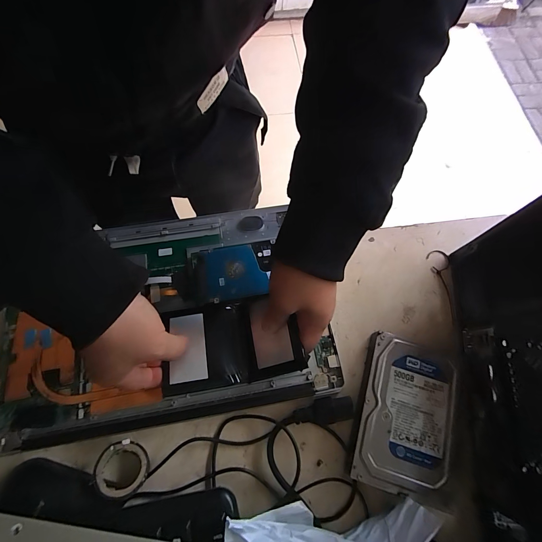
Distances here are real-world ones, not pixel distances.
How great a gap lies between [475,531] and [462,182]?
6.457ft

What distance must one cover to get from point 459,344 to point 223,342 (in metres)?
0.264

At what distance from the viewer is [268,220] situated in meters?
0.382

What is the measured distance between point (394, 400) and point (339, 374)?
2.26 inches

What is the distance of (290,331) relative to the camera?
0.959ft

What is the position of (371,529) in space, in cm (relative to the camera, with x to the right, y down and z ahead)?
(8.7, 22.4, 25.5)

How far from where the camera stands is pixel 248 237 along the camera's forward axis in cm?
37.4

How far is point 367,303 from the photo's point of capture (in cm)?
35.9

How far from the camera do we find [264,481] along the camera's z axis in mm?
287

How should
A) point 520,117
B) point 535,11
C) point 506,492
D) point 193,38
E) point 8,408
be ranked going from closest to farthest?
point 193,38, point 506,492, point 8,408, point 520,117, point 535,11

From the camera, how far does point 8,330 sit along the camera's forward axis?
317mm

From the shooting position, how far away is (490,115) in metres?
1.647

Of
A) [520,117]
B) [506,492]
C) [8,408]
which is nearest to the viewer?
[506,492]

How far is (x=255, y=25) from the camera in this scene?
285 millimetres

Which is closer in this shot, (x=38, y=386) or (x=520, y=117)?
(x=38, y=386)

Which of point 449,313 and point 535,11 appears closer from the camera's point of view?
point 449,313

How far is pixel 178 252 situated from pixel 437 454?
1.132ft

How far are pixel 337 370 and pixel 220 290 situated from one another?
155 millimetres

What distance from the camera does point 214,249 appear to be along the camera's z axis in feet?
1.176

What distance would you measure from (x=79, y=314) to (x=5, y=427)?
19.4 centimetres

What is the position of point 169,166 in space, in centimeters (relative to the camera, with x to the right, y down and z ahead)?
(-15.3, -15.7, 44.3)

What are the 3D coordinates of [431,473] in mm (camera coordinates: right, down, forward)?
(146, 185, 270)
